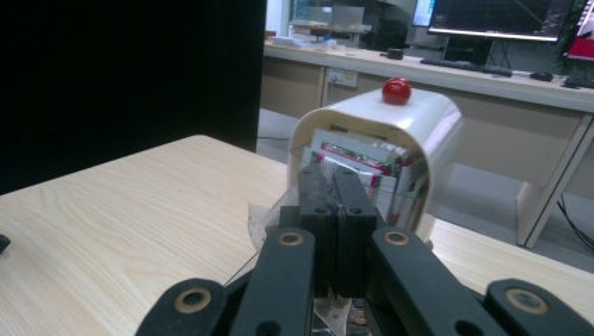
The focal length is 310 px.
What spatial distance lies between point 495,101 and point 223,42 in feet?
3.775

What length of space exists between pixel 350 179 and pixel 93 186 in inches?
20.77

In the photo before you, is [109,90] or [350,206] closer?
[350,206]

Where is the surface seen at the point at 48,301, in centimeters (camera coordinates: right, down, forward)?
(-25.2, 13.6, 30.7)

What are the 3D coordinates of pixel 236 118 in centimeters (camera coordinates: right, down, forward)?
(-28.4, -23.3, 143.3)

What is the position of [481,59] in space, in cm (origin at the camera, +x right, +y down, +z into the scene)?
(101.4, -59.5, 166.0)

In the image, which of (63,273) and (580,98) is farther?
(580,98)

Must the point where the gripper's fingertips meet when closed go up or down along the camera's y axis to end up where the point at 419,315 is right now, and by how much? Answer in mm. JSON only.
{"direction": "down", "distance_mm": 18}

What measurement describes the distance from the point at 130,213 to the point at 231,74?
1008mm

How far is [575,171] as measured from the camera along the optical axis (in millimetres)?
1219

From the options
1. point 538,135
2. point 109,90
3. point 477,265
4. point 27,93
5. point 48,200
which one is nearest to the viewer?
point 477,265

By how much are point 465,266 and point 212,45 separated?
46.09 inches

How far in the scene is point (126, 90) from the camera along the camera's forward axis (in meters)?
1.037

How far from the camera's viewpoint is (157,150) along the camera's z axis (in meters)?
0.636

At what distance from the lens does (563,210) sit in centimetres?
160.0

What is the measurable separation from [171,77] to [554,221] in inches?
78.84

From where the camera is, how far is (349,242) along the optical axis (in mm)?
79

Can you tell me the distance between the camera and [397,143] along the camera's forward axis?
0.237 meters

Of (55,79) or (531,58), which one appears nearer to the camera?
(55,79)

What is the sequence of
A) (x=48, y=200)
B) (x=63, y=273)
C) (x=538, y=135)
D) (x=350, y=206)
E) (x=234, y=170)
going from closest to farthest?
(x=350, y=206)
(x=63, y=273)
(x=48, y=200)
(x=234, y=170)
(x=538, y=135)

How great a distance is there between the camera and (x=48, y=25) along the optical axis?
83.4cm

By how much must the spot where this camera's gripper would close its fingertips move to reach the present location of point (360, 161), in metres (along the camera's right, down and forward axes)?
(0.045, -0.012, 0.142)

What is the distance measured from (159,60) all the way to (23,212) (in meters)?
0.806

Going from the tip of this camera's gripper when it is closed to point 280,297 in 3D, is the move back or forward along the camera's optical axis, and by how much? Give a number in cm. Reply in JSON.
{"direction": "back", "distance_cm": 6.0}

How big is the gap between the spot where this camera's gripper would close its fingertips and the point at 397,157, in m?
0.146

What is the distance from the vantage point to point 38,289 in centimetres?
32.0

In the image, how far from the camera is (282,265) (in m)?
0.062
